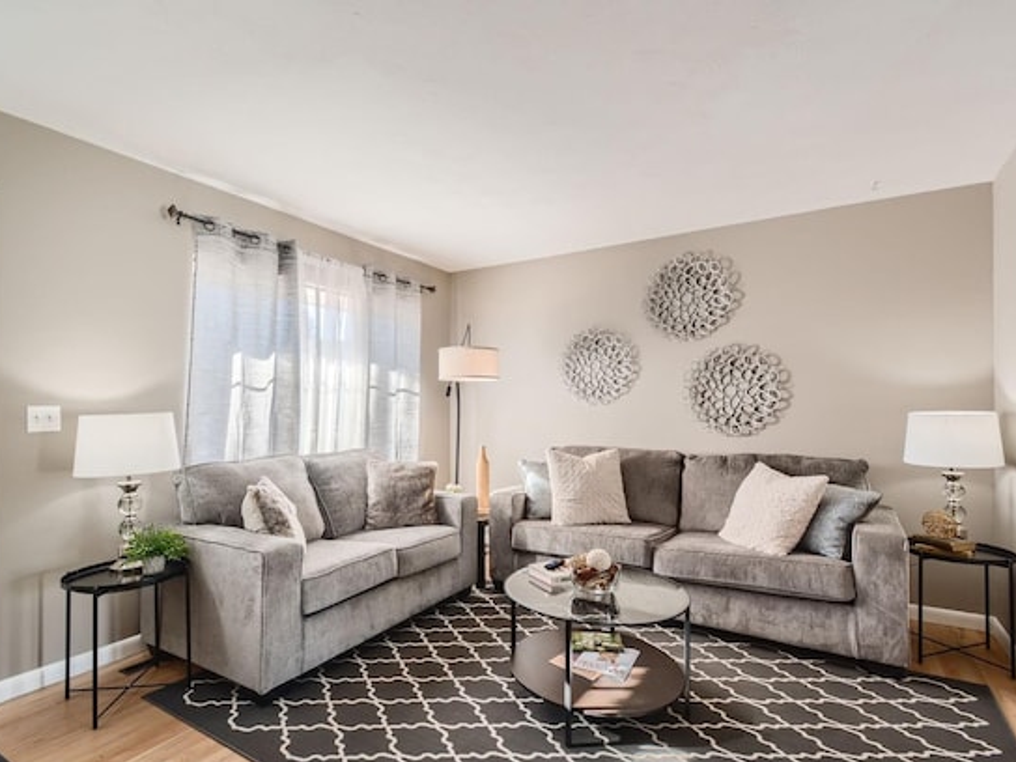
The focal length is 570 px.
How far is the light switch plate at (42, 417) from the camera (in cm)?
256.4
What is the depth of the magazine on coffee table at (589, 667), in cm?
242.0
